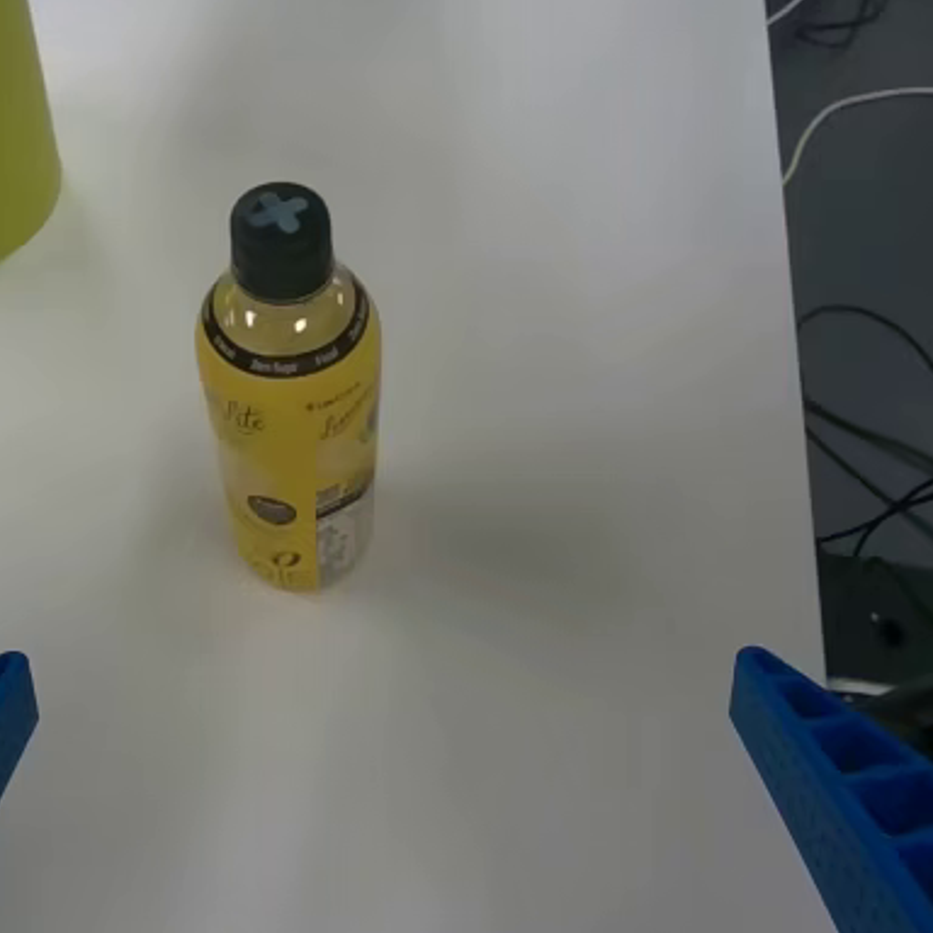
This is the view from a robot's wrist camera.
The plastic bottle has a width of 6.0 cm.
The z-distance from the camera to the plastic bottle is 30.6 cm.
